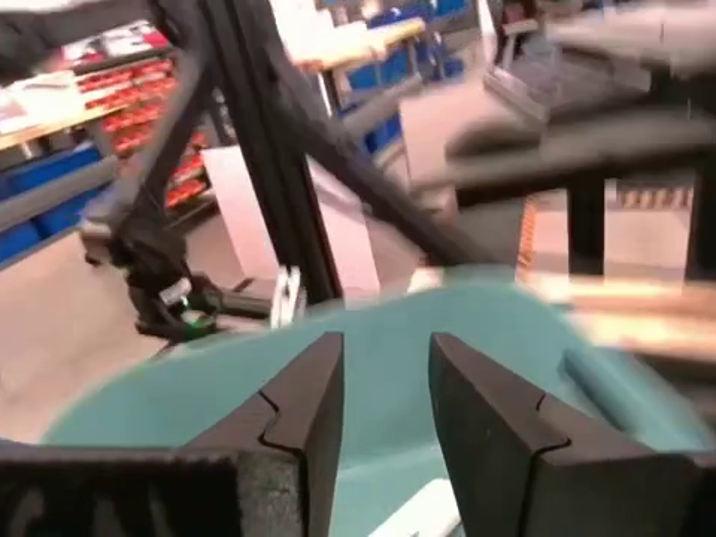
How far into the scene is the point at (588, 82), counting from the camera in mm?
727 mm
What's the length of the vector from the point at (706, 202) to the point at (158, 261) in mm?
652 mm
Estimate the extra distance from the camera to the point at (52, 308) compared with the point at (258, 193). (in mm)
1883 mm
